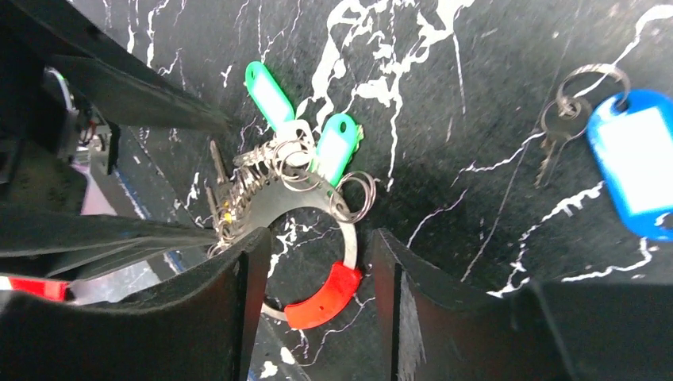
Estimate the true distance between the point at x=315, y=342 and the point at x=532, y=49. 205 mm
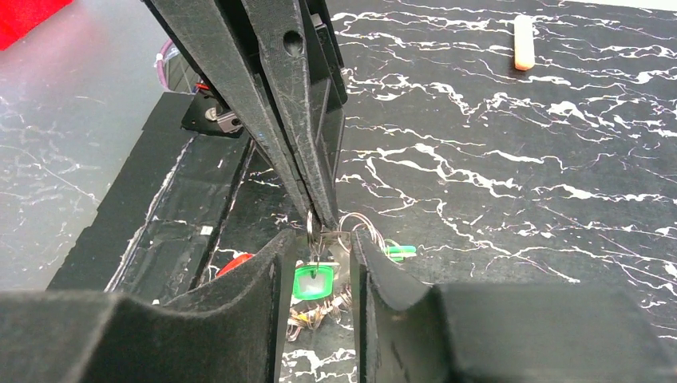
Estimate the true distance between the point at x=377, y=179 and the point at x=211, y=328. 309 mm
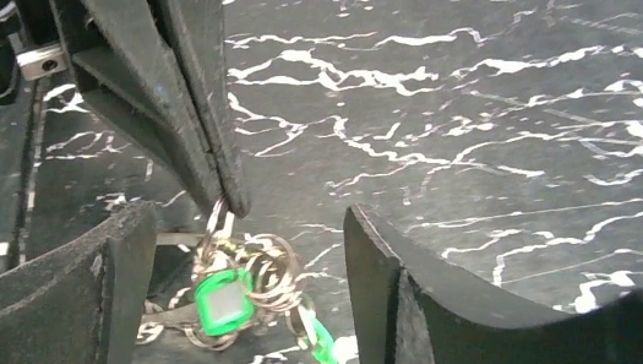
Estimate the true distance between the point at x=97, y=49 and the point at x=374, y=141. 218 mm
